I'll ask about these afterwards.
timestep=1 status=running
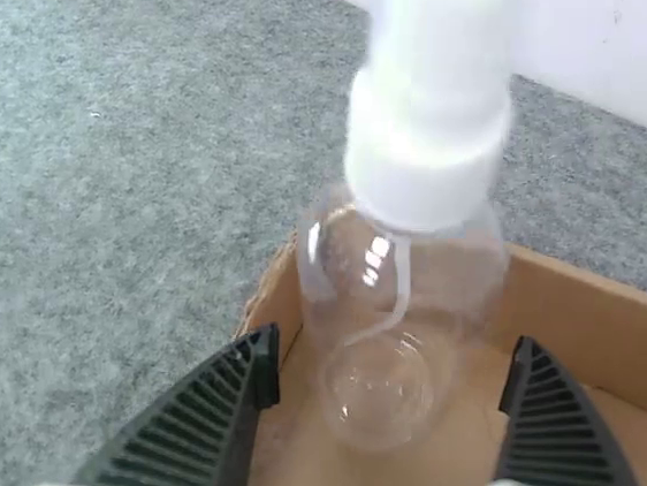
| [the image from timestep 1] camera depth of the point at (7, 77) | 26.5 cm. |
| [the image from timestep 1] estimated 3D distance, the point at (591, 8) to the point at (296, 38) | 14.7 cm. |
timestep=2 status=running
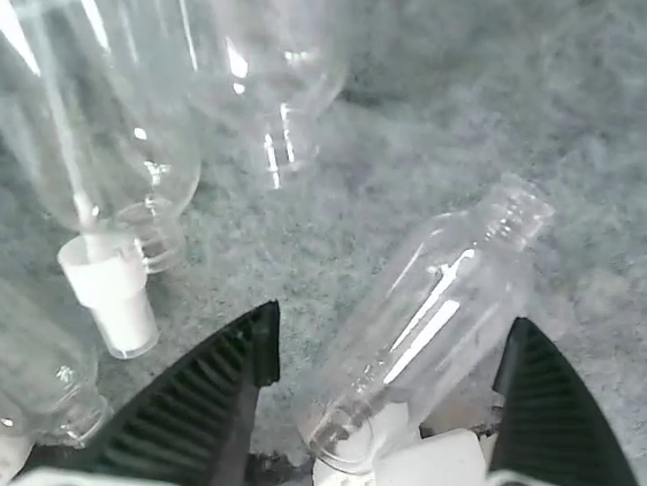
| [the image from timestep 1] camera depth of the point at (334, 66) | 27.9 cm. |
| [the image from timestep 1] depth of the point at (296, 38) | 28.9 cm. |
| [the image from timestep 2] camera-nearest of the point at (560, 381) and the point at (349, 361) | The point at (560, 381). |
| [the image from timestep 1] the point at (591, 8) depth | 22.3 cm. |
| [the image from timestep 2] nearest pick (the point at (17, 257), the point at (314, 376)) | The point at (17, 257). |
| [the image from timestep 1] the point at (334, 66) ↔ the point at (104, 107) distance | 12.0 cm. |
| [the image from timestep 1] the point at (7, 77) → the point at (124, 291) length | 14.6 cm. |
